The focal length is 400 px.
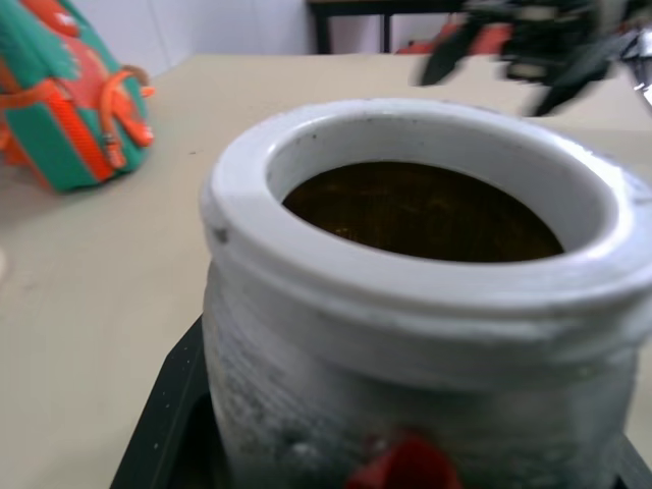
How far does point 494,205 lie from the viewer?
0.241 feet

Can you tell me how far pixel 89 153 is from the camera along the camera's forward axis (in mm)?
369

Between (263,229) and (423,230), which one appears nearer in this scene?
(263,229)

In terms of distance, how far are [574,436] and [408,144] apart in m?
0.051

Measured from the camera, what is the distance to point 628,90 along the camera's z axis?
489 millimetres

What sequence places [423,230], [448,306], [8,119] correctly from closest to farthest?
[448,306] < [423,230] < [8,119]

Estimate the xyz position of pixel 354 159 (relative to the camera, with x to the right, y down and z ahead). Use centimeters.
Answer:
(0.5, -1.5, 7.2)

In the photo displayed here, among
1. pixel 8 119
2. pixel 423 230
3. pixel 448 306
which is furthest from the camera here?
pixel 8 119

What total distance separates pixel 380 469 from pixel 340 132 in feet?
0.166

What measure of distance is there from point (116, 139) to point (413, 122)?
39.9cm

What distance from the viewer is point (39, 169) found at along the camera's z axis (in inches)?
14.41

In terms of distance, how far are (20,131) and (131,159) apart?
9.8 cm

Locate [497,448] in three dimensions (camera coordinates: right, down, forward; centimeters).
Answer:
(2.3, 2.7, 5.3)

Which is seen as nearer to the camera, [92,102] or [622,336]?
[622,336]

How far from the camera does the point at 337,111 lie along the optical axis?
0.066m

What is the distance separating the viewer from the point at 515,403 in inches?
2.00

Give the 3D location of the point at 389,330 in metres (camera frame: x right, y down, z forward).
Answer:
(0.007, 0.010, 0.047)

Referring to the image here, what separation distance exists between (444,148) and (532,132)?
0.014 m

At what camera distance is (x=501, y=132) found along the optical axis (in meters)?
0.066

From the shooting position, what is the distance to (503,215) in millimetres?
73

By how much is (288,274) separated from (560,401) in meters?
0.040

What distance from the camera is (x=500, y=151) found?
0.067 m
